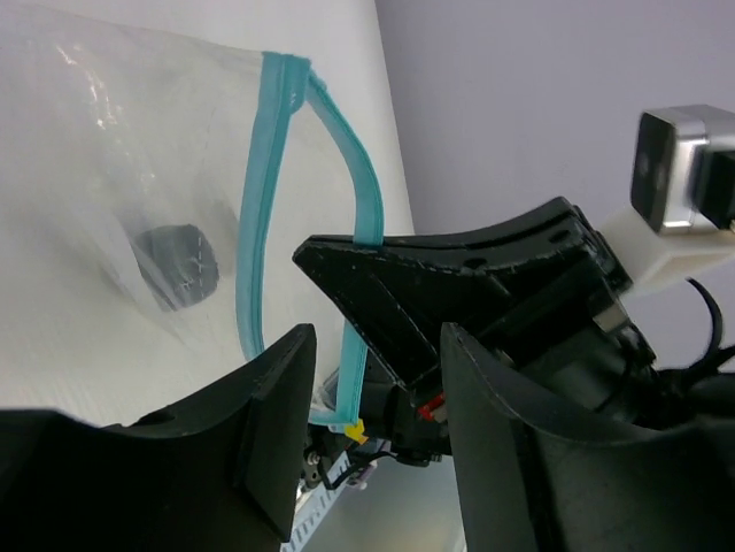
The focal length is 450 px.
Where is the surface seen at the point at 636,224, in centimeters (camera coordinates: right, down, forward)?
(10.7, -2.1, 18.1)

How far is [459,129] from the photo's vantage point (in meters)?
0.640

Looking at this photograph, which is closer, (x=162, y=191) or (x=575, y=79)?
(x=162, y=191)

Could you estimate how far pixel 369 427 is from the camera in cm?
48.1

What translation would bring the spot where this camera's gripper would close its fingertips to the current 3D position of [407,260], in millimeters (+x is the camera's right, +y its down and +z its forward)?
(13, -26, 38)

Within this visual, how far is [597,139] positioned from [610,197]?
0.251 feet

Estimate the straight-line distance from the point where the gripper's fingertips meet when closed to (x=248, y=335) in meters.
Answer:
0.069

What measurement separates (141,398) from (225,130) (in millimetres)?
216

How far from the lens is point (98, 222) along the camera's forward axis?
280mm

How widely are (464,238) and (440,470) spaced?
67.8 centimetres

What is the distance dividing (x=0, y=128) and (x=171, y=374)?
0.183 m

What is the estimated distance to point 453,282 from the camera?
0.596ft

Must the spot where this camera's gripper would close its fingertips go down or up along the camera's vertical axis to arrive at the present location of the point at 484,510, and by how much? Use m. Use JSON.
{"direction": "down", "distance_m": 0.026}

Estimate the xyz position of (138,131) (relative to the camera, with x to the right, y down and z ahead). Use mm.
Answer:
(-159, -98, 301)

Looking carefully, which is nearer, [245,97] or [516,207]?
[245,97]

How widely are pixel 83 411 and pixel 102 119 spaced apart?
0.600 feet

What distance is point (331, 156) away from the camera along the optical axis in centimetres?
49.8

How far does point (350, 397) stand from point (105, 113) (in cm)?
23.5

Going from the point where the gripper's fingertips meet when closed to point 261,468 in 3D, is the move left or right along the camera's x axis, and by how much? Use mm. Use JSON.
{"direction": "left", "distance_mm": 22}

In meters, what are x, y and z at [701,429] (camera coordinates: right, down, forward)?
(0.024, 0.011, 0.033)

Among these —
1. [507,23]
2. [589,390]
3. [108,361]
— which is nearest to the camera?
[589,390]

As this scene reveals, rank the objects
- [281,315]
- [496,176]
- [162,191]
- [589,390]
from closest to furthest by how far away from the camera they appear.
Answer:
[589,390]
[162,191]
[281,315]
[496,176]

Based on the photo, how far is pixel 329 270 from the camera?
0.199 metres

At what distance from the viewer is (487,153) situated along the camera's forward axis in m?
0.637

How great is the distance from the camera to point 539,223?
0.189m

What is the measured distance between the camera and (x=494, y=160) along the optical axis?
2.087 feet

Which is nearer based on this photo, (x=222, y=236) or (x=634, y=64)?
(x=222, y=236)
